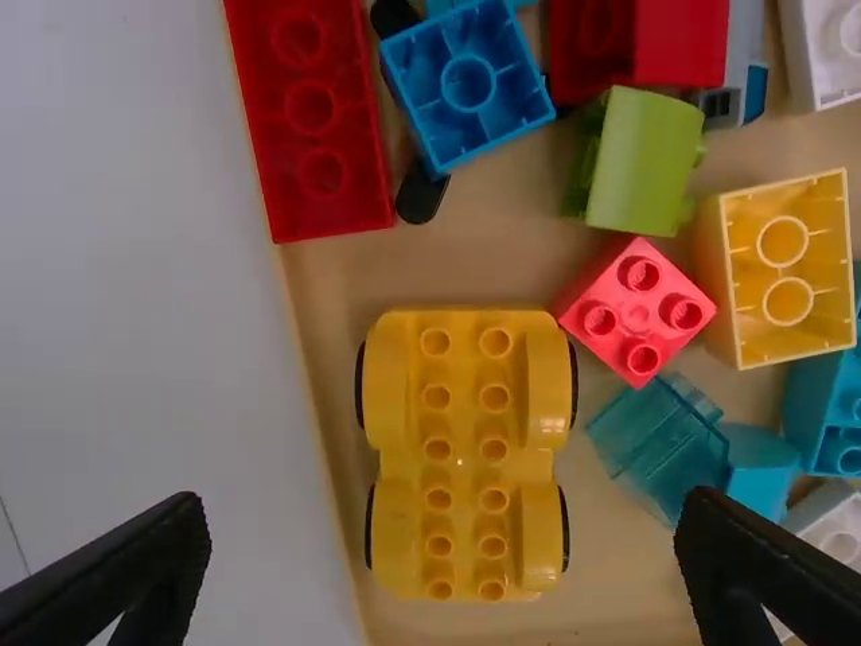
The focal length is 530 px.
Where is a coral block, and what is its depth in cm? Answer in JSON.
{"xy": [635, 311], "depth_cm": 14.7}
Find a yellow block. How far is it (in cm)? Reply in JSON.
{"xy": [736, 291], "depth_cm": 14.8}
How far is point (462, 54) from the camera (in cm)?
12.5
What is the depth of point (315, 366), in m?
0.175
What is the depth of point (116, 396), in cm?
18.1
